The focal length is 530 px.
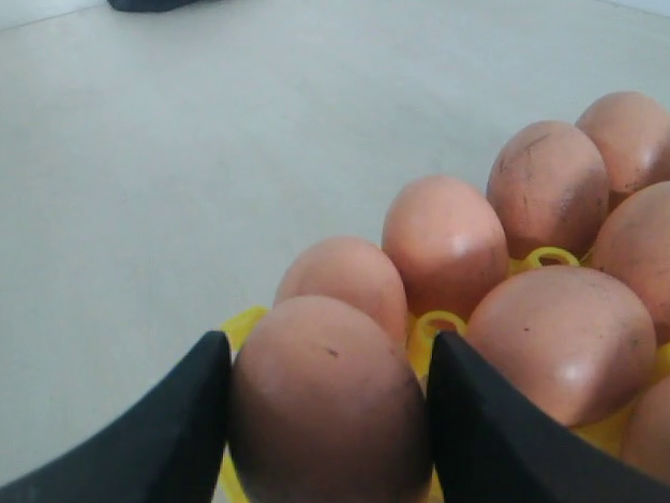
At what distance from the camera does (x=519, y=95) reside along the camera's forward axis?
1.220ft

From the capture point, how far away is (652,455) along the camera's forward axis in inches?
4.89

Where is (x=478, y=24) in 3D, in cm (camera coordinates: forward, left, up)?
(48.3, -13.3, 21.0)

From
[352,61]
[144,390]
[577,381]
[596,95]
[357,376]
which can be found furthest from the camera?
[352,61]

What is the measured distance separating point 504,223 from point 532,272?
0.174 ft

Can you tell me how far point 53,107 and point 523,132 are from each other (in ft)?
1.296

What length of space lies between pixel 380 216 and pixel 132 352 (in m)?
0.140

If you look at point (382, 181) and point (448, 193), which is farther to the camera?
point (382, 181)

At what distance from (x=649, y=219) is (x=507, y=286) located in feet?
0.175

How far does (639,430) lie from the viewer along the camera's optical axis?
130mm

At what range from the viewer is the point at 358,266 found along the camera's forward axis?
0.533ft

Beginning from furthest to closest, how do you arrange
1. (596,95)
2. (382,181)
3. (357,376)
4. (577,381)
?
(596,95)
(382,181)
(577,381)
(357,376)

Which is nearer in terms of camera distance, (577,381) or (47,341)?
(577,381)

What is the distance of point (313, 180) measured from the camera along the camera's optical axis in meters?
0.321

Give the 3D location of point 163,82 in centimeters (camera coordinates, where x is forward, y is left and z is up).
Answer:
(45.8, 15.0, 14.8)

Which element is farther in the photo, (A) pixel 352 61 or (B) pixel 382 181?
(A) pixel 352 61

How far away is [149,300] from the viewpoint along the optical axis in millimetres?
258

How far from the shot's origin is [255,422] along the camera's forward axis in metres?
0.098

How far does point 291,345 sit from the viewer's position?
0.331 feet

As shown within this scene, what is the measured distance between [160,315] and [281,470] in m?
0.172

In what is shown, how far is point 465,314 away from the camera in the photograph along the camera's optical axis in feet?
0.581

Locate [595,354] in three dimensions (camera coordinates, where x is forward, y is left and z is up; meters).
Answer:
(0.133, -0.064, -0.025)

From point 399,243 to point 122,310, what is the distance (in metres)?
0.147
